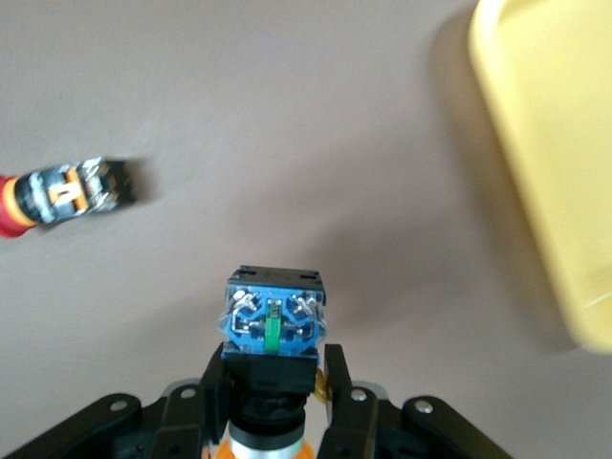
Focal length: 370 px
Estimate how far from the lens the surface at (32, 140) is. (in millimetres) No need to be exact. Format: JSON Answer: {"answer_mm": 231}
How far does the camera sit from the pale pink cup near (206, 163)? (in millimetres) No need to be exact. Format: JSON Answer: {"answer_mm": null}
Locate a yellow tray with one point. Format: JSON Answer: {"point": [555, 171]}
